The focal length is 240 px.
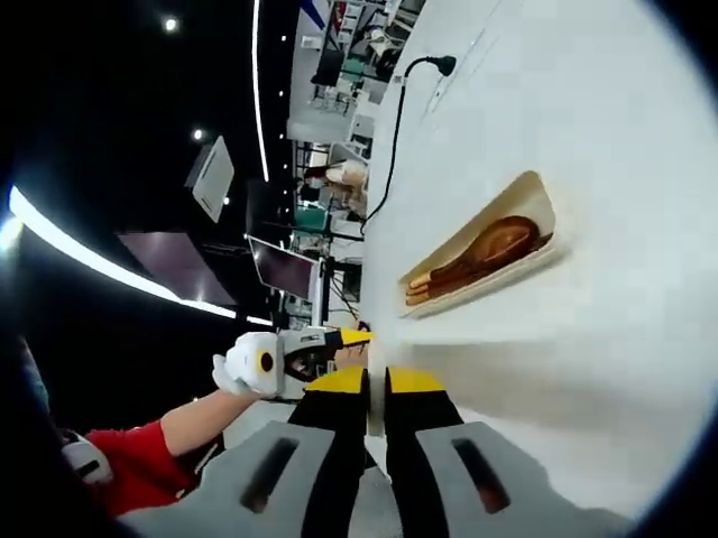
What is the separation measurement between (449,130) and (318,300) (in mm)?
549

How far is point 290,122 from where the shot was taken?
569.6cm

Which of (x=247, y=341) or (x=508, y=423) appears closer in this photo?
(x=508, y=423)

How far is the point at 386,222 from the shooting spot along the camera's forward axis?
51.2 centimetres

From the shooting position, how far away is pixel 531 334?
12.3cm

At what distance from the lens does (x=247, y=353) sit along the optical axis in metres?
0.215

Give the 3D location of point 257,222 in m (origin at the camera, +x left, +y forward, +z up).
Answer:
(0.961, 1.833, 0.330)

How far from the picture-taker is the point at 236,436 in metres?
2.734

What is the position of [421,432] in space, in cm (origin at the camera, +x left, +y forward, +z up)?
(-1.5, 5.6, -5.1)

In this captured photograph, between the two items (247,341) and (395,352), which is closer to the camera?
(247,341)

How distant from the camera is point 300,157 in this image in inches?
249.11

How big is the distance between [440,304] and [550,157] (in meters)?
0.165

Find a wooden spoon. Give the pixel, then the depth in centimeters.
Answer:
(487, 249), 15.6 centimeters

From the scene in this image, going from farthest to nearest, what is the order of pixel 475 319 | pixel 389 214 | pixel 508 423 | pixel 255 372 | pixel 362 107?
1. pixel 362 107
2. pixel 389 214
3. pixel 255 372
4. pixel 475 319
5. pixel 508 423

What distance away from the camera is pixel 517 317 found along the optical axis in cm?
13.8

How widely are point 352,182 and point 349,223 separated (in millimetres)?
404

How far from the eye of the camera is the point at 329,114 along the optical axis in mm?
5518

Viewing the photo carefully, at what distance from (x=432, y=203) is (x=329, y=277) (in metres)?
0.482
